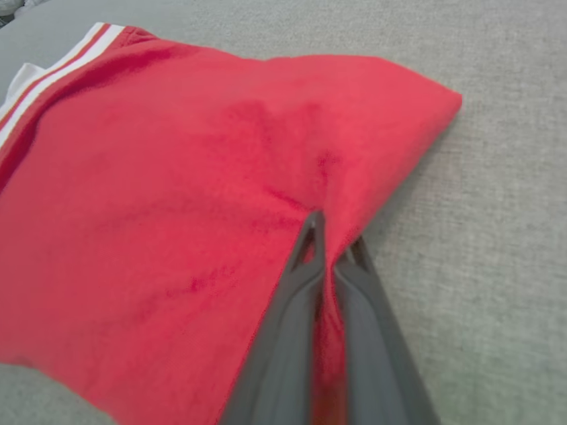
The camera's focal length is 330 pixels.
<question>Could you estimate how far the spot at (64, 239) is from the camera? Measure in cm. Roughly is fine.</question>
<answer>16 cm.</answer>
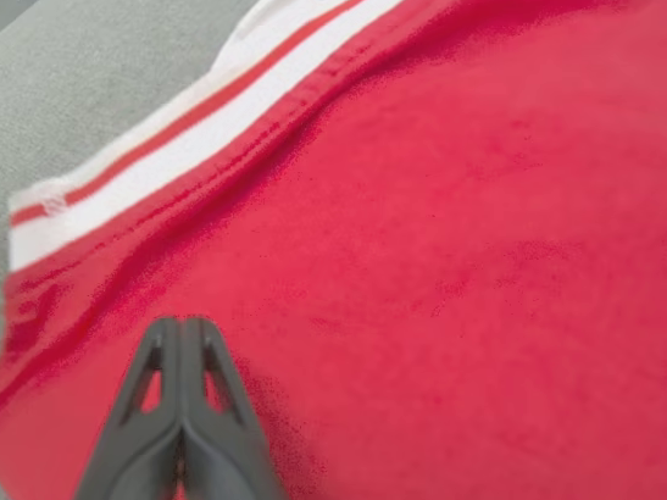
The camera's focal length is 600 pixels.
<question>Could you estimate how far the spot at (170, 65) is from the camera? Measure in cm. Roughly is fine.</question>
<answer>23 cm.</answer>
